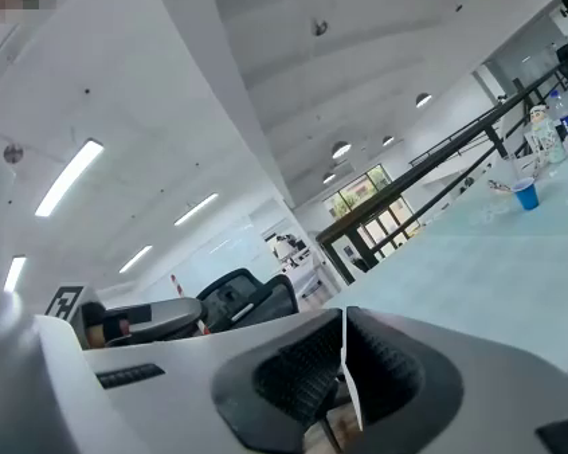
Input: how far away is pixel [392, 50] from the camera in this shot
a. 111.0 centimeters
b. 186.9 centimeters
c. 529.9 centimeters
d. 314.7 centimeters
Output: d
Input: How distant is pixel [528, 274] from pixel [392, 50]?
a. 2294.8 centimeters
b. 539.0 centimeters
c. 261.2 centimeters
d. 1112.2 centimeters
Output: b
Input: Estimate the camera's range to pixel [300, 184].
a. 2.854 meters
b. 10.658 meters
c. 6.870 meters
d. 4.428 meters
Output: c
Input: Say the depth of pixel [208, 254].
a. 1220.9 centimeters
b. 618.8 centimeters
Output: b
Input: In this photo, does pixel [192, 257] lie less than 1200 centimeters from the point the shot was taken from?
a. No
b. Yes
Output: b
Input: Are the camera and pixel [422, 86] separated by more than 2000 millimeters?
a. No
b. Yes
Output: b
